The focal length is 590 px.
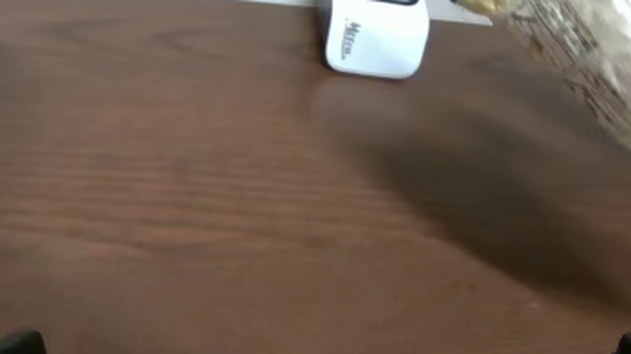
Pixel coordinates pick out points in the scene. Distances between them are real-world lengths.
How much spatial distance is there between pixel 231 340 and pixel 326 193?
130 millimetres

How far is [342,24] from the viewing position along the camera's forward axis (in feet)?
1.59

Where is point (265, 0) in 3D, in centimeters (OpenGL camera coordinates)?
(-5.2, 18.2, -59.9)

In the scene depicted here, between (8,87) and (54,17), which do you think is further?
(54,17)

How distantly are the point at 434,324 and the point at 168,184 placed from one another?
176mm

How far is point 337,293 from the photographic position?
31.7cm

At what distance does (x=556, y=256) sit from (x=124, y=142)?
290 millimetres

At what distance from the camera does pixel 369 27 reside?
48.7 cm

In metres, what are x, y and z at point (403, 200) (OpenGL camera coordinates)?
(0.059, -0.015, -0.393)

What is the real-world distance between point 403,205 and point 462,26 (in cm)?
36.0

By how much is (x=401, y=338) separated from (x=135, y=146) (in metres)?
0.20

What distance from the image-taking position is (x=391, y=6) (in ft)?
1.61

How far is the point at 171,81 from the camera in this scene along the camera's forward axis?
44.7 cm

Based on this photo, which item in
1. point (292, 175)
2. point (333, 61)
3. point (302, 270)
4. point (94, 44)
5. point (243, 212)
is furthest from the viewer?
point (333, 61)

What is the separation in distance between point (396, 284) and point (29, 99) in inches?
10.64

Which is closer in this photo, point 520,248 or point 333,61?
point 520,248

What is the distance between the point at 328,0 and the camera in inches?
20.14

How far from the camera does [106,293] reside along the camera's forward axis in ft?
0.94

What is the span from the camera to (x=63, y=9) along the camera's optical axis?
19.74 inches

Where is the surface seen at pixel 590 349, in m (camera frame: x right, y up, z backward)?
(0.153, -0.096, -0.323)

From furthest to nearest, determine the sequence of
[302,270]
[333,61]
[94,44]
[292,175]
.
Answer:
1. [333,61]
2. [94,44]
3. [292,175]
4. [302,270]

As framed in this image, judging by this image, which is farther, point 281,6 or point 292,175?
point 281,6

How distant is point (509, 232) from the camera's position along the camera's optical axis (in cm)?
38.8
